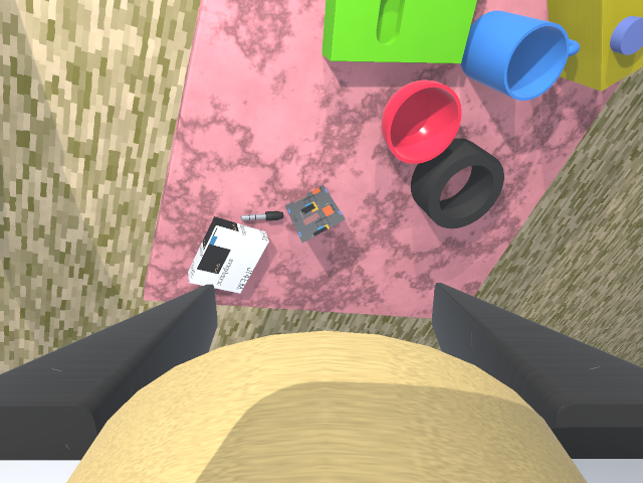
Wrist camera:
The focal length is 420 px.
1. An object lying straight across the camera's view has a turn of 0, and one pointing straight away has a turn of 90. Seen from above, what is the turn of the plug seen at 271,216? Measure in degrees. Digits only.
6
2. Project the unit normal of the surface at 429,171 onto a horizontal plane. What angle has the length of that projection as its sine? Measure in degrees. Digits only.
90
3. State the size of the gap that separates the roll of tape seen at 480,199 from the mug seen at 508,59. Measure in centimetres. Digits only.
7.2
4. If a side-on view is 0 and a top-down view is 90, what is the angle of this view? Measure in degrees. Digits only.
50
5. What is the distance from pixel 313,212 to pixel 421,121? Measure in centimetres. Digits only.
16.8
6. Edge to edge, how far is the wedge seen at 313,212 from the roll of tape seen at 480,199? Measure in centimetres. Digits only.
11.2
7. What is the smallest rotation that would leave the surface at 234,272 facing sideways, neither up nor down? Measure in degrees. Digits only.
90
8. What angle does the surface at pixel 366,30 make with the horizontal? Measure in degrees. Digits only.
0
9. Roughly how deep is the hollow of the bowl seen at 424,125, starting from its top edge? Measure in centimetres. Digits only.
3.8
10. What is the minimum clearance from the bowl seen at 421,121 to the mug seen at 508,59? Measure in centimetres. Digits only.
3.3
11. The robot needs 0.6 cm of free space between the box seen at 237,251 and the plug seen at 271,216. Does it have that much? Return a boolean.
true
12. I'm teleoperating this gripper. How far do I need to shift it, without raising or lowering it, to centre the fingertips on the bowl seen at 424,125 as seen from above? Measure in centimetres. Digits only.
21.8
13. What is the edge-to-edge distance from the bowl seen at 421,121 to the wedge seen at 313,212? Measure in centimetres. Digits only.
8.4
